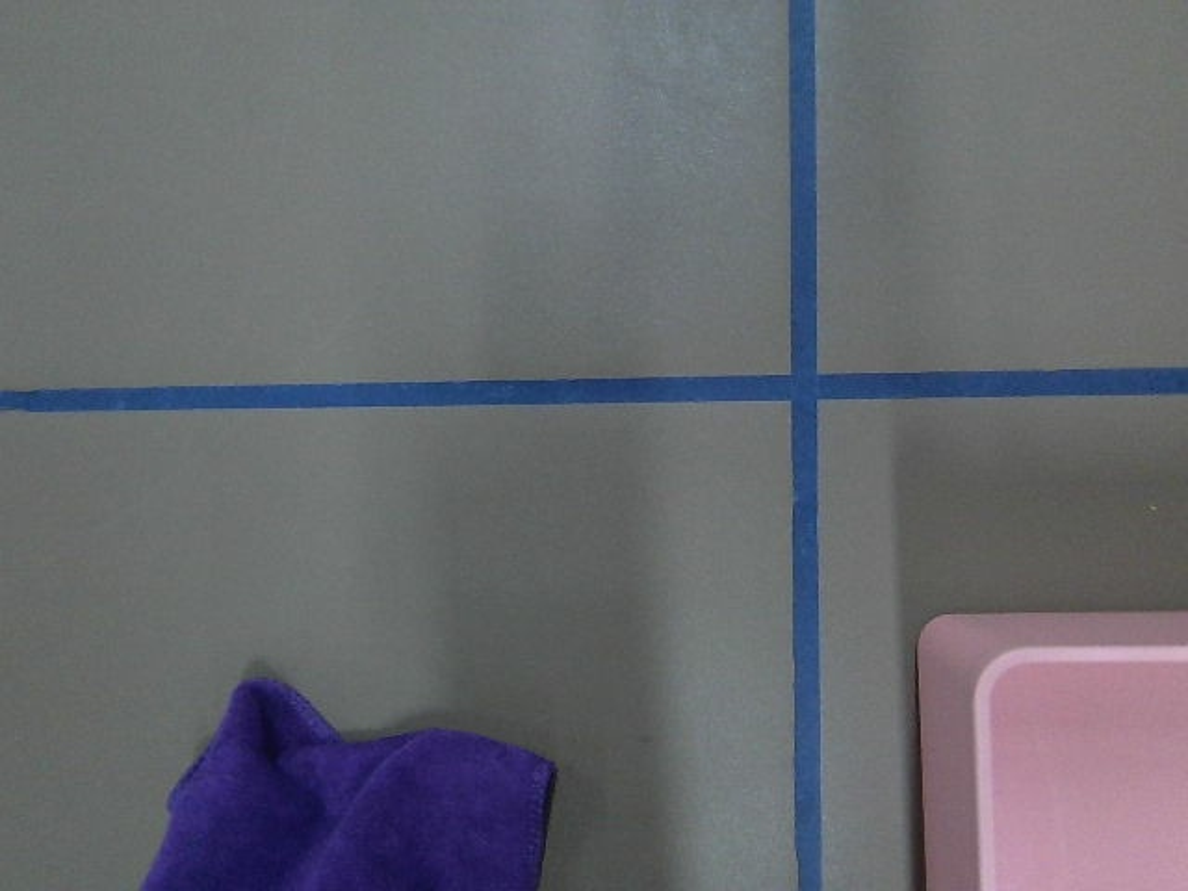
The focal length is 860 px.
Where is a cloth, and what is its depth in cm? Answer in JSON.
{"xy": [286, 806], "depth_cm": 33.4}
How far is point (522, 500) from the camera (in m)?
0.347
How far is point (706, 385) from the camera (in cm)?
33.9
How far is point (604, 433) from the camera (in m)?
0.344
